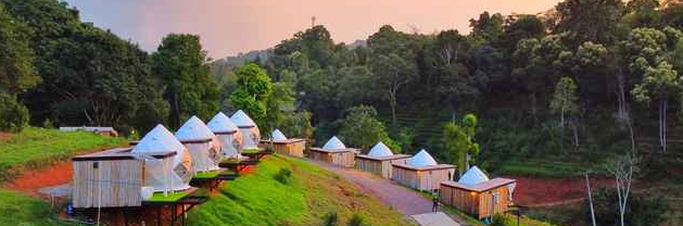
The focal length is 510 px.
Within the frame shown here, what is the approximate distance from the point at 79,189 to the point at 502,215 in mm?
19268

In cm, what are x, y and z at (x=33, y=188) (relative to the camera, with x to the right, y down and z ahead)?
(-1034, 253, 1684)

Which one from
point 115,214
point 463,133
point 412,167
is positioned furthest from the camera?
point 463,133

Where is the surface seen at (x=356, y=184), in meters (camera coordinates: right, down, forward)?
(0.92, 4.31, 30.88)

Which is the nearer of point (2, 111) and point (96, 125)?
point (2, 111)

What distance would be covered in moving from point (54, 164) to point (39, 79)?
26.9 feet

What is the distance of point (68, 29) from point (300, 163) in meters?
22.1

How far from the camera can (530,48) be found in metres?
56.9

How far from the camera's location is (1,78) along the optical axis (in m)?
23.9

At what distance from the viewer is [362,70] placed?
246 feet

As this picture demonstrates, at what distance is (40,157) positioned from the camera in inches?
777

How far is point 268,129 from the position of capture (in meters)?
44.9

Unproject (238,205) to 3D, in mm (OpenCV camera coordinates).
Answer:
(-3615, 3253, 17764)

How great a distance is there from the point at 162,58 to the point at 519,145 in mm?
36502

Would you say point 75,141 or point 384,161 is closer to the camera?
point 75,141

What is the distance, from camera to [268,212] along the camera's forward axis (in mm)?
18181

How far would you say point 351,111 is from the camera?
197ft

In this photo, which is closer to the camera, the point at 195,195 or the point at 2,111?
the point at 195,195

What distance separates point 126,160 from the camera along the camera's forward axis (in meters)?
14.2

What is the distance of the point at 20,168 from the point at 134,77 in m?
22.6

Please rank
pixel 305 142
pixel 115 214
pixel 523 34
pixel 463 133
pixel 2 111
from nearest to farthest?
pixel 115 214 < pixel 2 111 < pixel 463 133 < pixel 305 142 < pixel 523 34

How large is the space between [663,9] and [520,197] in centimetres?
2699

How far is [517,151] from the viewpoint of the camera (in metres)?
52.9
